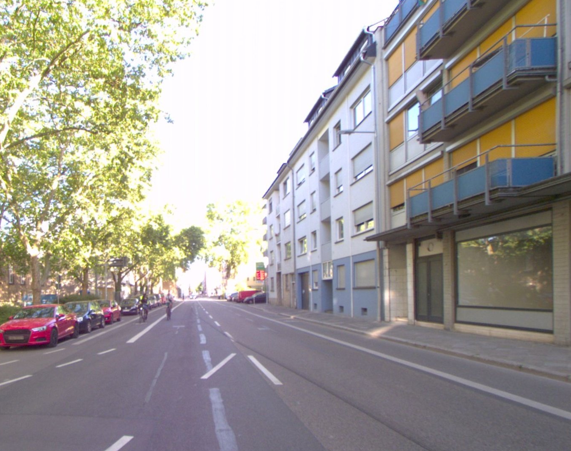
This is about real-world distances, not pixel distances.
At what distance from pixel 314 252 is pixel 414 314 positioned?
13.1 meters

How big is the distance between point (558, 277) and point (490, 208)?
2221 millimetres

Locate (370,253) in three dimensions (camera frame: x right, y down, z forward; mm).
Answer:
(3858, 1509, 20404)

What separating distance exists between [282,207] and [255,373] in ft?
104

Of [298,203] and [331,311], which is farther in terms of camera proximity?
[298,203]

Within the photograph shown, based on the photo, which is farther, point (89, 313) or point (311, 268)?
point (311, 268)

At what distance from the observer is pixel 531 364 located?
916cm

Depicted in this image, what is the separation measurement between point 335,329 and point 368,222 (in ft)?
20.0

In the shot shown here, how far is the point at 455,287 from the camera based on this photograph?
14.5 metres

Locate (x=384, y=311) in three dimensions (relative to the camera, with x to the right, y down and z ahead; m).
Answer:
(4.24, 3.99, 18.70)

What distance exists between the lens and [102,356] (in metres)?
9.43

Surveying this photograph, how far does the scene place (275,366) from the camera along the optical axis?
27.9 feet

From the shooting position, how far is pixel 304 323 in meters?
21.4

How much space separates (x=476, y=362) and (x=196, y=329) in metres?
11.1

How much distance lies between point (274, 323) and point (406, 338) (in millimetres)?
8322

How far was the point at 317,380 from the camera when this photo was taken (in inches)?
286

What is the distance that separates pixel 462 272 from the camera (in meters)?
14.6

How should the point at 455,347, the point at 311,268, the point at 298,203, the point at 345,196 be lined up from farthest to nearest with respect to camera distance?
the point at 298,203, the point at 311,268, the point at 345,196, the point at 455,347

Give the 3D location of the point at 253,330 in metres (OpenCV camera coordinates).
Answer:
(-1.41, 4.58, 16.66)

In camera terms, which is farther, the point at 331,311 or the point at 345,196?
the point at 331,311

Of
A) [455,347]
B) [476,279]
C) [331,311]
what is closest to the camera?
[455,347]

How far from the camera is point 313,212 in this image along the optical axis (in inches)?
1176

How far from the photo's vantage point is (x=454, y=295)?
14.5m
